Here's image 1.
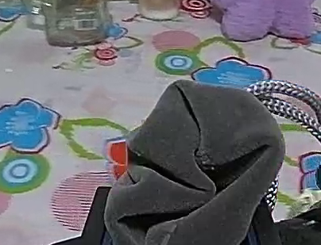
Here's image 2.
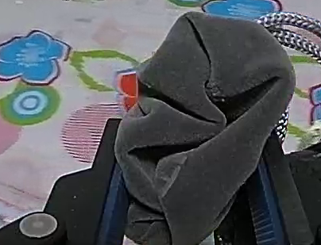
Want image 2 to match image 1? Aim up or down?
up
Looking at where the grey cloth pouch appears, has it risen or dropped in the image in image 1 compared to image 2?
dropped
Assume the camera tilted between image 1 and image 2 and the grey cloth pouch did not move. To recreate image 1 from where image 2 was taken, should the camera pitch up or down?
up
